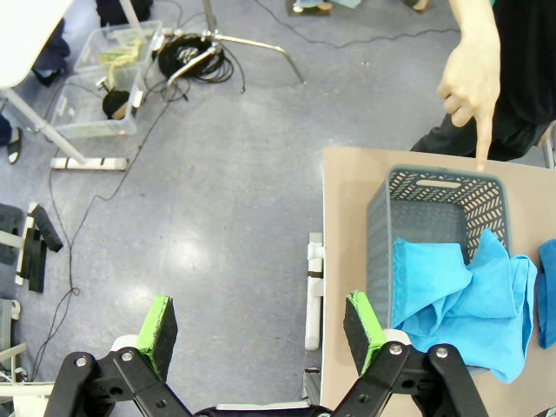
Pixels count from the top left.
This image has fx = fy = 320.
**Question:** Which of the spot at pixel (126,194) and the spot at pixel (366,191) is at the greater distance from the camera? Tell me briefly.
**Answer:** That's the spot at pixel (126,194).

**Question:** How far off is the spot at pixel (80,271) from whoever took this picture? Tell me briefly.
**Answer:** It's 1.32 m away.

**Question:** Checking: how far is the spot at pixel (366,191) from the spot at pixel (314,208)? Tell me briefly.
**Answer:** roughly 0.89 m

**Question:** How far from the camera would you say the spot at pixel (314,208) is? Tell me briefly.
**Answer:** That's 1.43 m.

